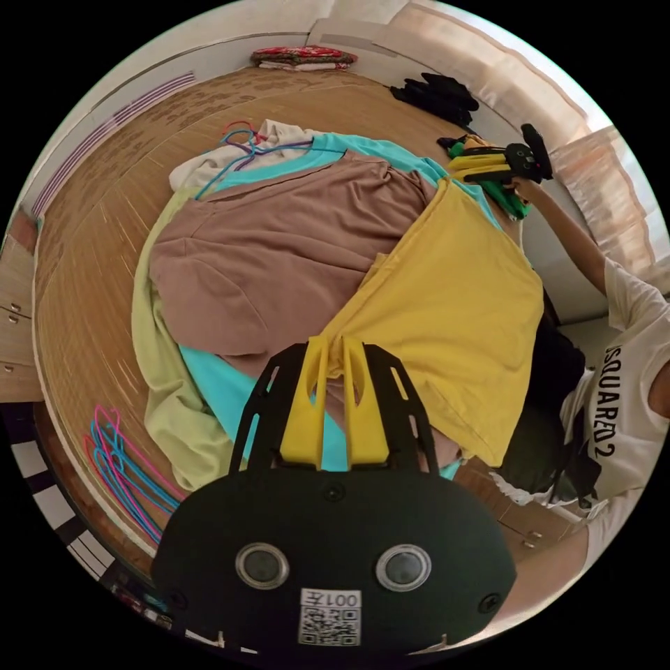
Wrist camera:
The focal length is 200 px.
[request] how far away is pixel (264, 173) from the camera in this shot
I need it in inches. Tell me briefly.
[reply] Looks like 9.9 inches.
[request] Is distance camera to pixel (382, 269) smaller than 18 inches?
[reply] yes
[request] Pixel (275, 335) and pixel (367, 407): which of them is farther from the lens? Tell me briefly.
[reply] Pixel (275, 335) is the farther one.
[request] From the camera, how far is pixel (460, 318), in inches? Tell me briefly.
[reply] About 10.1 inches from the camera.
